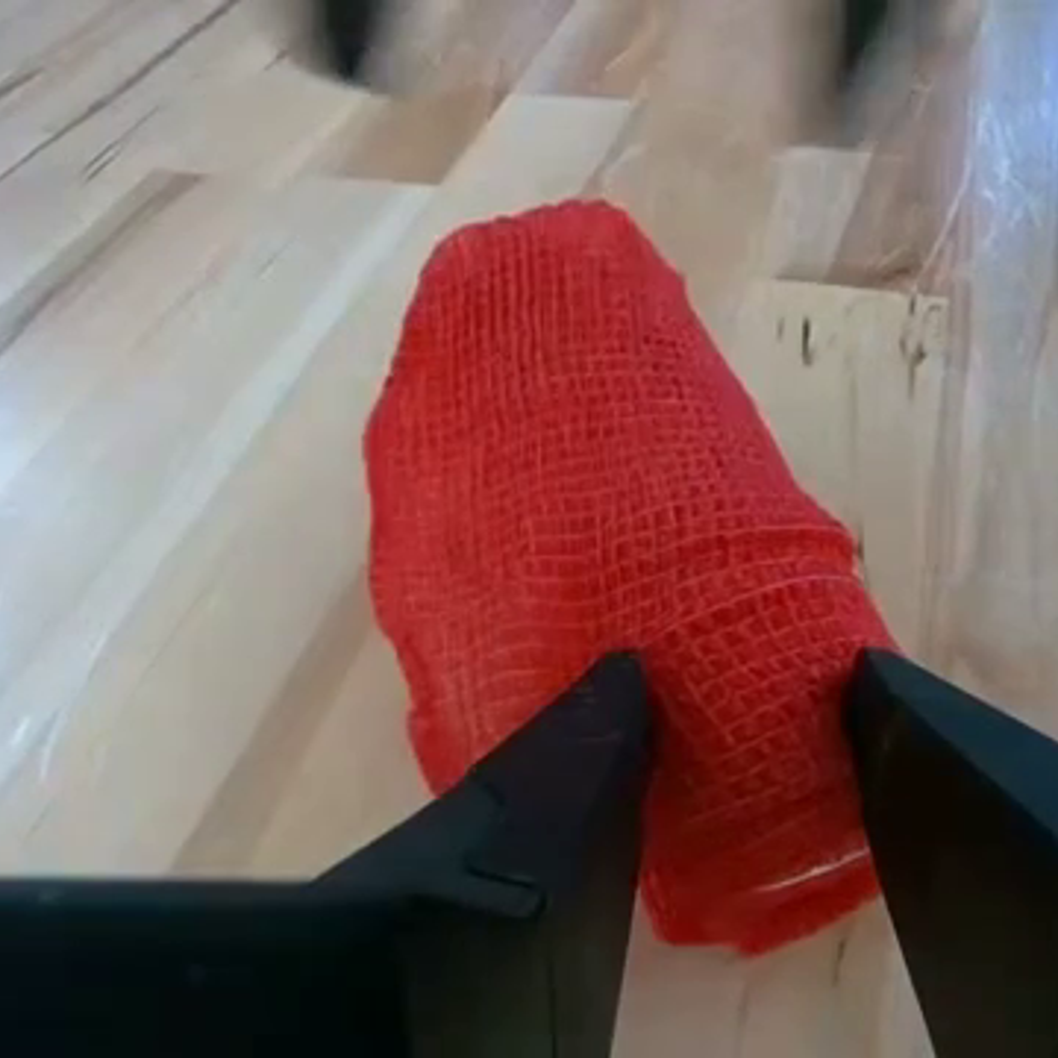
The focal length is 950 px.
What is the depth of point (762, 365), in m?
0.211
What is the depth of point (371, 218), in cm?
26.1
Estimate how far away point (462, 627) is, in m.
0.127
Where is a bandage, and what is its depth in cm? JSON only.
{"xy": [603, 559], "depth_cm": 12.0}
